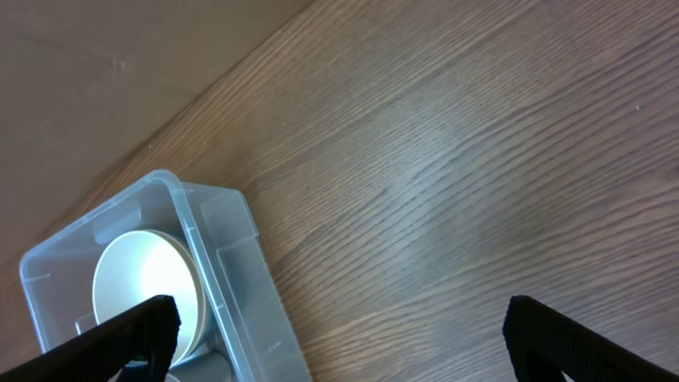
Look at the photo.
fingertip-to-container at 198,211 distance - 30.5 centimetres
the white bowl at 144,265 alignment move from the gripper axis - 24.7 centimetres left; 19.9 centimetres down
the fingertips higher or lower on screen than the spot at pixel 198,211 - lower
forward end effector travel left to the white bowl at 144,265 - 28.4 centimetres
